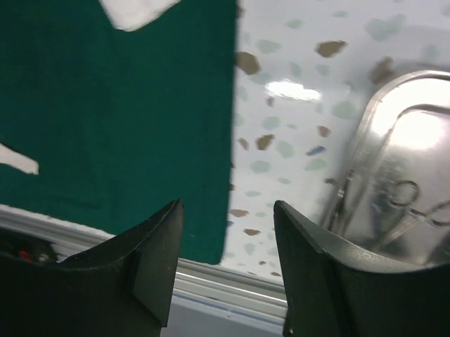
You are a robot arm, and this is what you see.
Input: how far ahead along the gripper direction is the scissors @ (x=405, y=191)
A. 10.0 cm
B. 5.9 cm
Output: B. 5.9 cm
Input: With 30 cm more along my pointing direction, would I still be short of the dark green cloth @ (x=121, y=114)?
A. Yes
B. No
Output: B. No
Input: I need to line up with the dark green cloth. How far sideways?
A. 10.9 cm right
B. 10.9 cm left
Output: B. 10.9 cm left
Input: If the gripper were to line up with the scissors @ (x=405, y=191), would it shift left or right?
A. right
B. left
Output: A. right
